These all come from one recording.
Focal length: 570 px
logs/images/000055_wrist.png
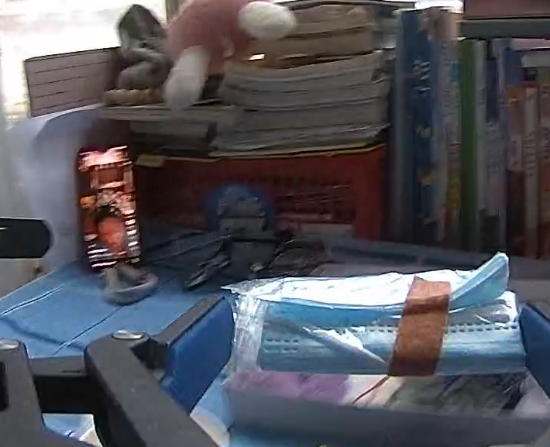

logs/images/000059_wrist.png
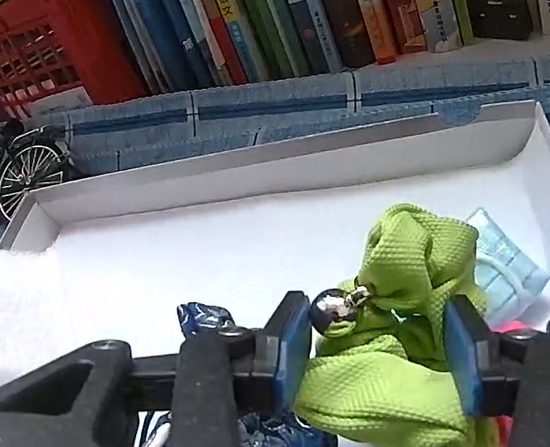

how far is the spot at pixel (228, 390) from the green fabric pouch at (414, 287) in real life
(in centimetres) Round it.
Somewhere around 7 centimeters.
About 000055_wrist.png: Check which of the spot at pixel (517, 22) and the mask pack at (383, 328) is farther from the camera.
I'd go with the spot at pixel (517, 22).
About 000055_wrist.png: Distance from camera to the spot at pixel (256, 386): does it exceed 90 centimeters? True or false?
False
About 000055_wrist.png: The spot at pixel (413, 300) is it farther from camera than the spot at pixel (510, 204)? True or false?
False
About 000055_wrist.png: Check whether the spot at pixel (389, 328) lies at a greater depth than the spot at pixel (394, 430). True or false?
False
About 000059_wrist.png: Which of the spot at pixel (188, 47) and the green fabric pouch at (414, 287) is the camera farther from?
The spot at pixel (188, 47) is further.
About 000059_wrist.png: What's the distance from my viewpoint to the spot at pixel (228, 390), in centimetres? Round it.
About 8 centimeters.
